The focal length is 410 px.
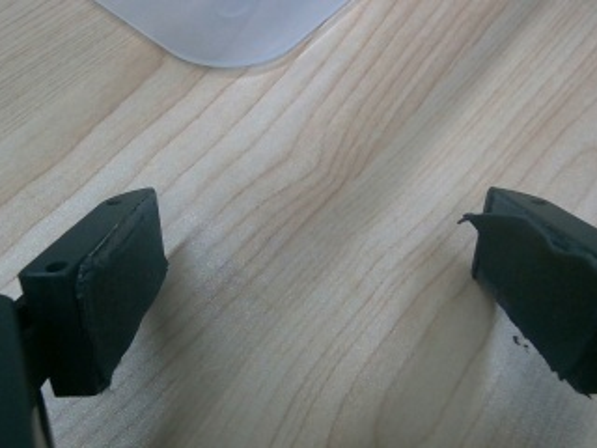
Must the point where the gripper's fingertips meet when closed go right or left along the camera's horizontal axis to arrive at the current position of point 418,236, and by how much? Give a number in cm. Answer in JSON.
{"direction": "right", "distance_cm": 2.4}

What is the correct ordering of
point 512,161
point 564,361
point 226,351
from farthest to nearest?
point 512,161 → point 226,351 → point 564,361

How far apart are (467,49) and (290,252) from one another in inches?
3.68

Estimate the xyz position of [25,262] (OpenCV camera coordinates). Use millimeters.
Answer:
(-71, 10, 103)

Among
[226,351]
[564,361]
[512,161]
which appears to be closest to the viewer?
[564,361]

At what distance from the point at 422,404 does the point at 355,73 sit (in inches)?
3.85

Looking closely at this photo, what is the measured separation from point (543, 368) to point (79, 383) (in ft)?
0.323

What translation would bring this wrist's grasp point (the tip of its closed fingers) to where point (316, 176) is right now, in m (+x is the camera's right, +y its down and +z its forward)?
(-0.003, -0.015, 0.003)

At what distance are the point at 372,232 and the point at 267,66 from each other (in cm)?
6.5

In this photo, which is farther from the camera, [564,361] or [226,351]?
[226,351]

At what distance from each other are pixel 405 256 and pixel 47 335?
0.264ft

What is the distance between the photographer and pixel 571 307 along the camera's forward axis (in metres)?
0.066

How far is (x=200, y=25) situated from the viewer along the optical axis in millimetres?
137

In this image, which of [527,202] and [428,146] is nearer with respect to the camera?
[527,202]

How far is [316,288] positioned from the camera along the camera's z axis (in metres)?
0.102

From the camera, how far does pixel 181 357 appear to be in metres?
0.095

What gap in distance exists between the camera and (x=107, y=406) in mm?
90

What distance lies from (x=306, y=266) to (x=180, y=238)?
34mm

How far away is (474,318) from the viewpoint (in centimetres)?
10.0

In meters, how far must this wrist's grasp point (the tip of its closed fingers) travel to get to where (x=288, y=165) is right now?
0.022

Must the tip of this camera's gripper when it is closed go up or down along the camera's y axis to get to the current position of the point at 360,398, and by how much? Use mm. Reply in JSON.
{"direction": "down", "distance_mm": 37}

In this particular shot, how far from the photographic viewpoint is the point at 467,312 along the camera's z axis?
10.0 centimetres

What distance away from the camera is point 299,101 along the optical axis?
4.94 inches

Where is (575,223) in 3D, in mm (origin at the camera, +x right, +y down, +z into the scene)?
(49, 0, 72)

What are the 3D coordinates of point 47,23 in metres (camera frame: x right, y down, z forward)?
(-0.087, -0.070, 0.138)

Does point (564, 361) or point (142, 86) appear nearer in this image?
point (564, 361)

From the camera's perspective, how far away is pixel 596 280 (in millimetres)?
61
